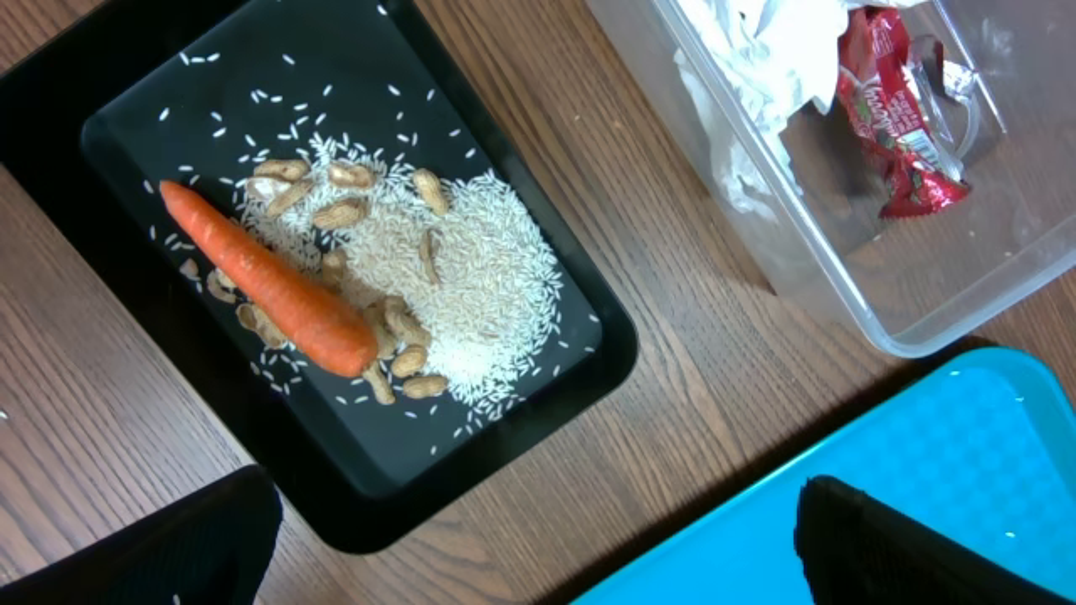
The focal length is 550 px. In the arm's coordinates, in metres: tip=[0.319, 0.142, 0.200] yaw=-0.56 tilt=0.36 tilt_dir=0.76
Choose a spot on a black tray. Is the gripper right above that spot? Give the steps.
Black tray: pixel (363, 505)
Where the gripper would land: (503, 326)
Gap right in the picture ≈ -0.078 m
Gap up in the picture ≈ -0.102 m
Picture right, in the arm's axes = (cos(yaw), sin(yaw)) = (cos(-0.56), sin(-0.56)) = (0.847, -0.531)
Picture up, in the arm's axes = (-sin(yaw), cos(yaw)) = (0.531, 0.847)
Move = gap right × picture right + gap up × picture up = -0.078 × (0.847, -0.531) + (-0.102) × (0.531, 0.847) = (-0.120, -0.045) m
Goal = tip + move = (0.319, 0.142) + (-0.120, -0.045) = (0.199, 0.097) m
Length of the move = √((-0.120)² + (-0.045)²) = 0.128 m
Lined up (within 0.02 m)? 0.128 ≥ 0.02, so no
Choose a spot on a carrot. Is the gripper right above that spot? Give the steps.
Carrot: pixel (327, 328)
Where the gripper would land: (503, 326)
Gap right in the picture ≈ -0.086 m
Gap up in the picture ≈ 0.003 m
Picture right, in the arm's axes = (cos(yaw), sin(yaw)) = (cos(-0.56), sin(-0.56)) = (0.847, -0.531)
Picture up, in the arm's axes = (-sin(yaw), cos(yaw)) = (0.531, 0.847)
Move = gap right × picture right + gap up × picture up = -0.086 × (0.847, -0.531) + 0.003 × (0.531, 0.847) = (-0.071, 0.048) m
Goal = tip + move = (0.319, 0.142) + (-0.071, 0.048) = (0.248, 0.190) m
Length of the move = √((-0.071)² + 0.048²) = 0.086 m
Lined up (within 0.02 m)? 0.086 ≥ 0.02, so no
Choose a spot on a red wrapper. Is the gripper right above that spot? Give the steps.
Red wrapper: pixel (883, 74)
Where the gripper would land: (503, 326)
Gap right in the picture ≈ 0.176 m
Gap up in the picture ≈ 0.127 m
Picture right, in the arm's axes = (cos(yaw), sin(yaw)) = (cos(-0.56), sin(-0.56)) = (0.847, -0.531)
Picture up, in the arm's axes = (-sin(yaw), cos(yaw)) = (0.531, 0.847)
Move = gap right × picture right + gap up × picture up = 0.176 × (0.847, -0.531) + 0.127 × (0.531, 0.847) = (0.217, 0.014) m
Goal = tip + move = (0.319, 0.142) + (0.217, 0.014) = (0.536, 0.156) m
Length of the move = √(0.217² + 0.014²) = 0.217 m
Lined up (within 0.02 m)? 0.217 ≥ 0.02, so no
